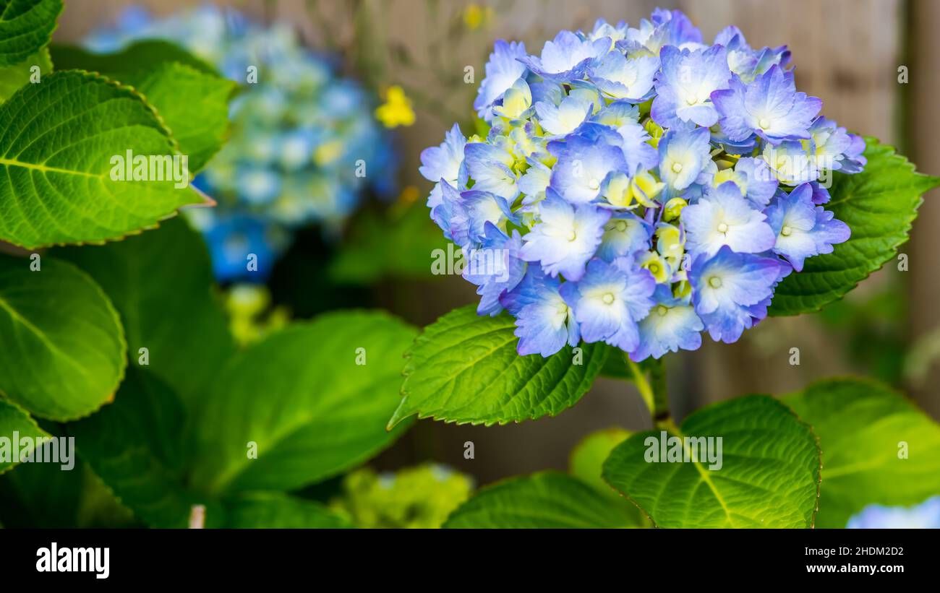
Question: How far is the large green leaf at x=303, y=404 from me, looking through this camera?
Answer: 18.8 inches from the camera.

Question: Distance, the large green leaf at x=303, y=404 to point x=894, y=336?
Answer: Straight line: 12.7 inches.

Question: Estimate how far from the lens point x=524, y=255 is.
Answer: About 13.0 inches.

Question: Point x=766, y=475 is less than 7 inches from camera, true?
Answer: No

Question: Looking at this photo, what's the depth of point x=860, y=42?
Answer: Maybe 23.3 inches.

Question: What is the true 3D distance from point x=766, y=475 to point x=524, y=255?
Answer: 4.0 inches or so.

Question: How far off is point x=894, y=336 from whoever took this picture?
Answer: Close to 25.2 inches.

